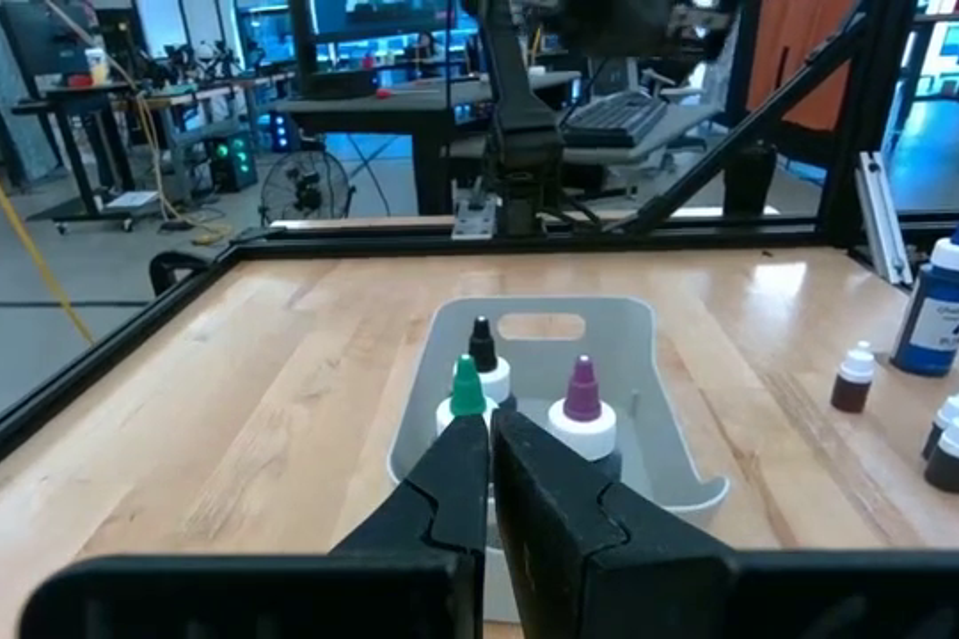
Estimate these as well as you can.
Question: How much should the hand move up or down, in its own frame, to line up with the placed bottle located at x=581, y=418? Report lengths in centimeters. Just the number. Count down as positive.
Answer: 6.3

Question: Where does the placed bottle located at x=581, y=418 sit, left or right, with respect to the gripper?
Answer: right

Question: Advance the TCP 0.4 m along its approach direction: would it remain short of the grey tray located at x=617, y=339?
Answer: no

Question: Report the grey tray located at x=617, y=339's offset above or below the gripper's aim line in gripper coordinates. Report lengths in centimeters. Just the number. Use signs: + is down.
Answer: 8.4

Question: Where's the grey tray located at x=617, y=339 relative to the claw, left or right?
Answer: right

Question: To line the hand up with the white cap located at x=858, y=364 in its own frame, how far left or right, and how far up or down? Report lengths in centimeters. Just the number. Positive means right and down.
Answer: 27.3, 9.9

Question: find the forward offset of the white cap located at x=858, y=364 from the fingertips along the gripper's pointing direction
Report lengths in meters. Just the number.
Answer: 0.251

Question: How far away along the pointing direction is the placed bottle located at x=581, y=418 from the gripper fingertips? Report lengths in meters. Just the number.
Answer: 0.115

